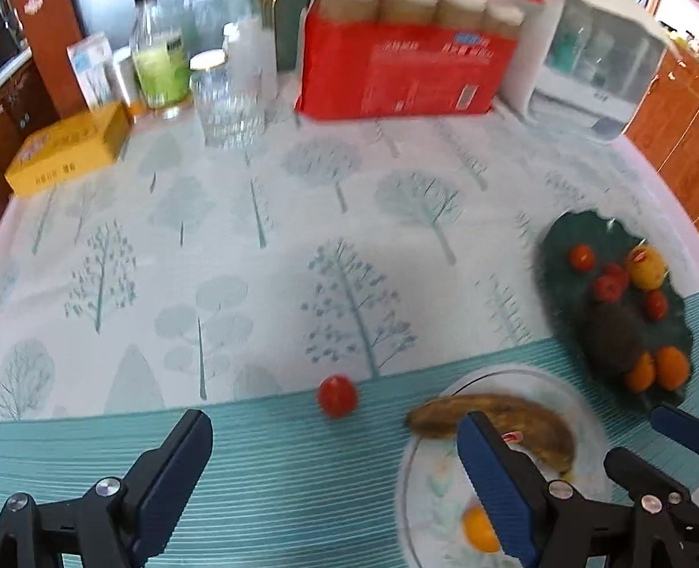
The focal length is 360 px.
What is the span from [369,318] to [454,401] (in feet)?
0.309

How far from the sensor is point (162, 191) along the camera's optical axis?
342mm

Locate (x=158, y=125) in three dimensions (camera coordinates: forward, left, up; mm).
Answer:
(415, 263, 232)

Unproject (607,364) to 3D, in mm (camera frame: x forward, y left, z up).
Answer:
(231, -214, -59)

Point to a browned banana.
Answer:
[499, 418]

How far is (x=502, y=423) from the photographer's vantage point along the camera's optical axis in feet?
0.694

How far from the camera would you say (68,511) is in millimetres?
52

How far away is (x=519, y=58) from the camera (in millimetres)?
415

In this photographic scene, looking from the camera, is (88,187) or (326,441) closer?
(326,441)

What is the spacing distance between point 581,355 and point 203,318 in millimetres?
313

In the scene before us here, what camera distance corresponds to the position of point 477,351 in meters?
0.272

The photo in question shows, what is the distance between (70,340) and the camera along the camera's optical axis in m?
0.244

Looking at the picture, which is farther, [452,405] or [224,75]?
[224,75]

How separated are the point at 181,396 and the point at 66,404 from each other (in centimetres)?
11.4

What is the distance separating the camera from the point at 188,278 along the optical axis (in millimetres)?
286

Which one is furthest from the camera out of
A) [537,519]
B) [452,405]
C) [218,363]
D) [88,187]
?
[88,187]

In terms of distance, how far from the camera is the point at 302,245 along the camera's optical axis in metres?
0.312

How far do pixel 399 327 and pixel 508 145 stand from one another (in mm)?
335

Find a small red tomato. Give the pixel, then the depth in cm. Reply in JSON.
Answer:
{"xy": [337, 396], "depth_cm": 22.2}

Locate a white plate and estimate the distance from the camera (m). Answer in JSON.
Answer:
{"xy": [424, 559], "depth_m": 0.185}

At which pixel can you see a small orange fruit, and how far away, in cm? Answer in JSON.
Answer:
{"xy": [479, 527], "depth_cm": 17.8}
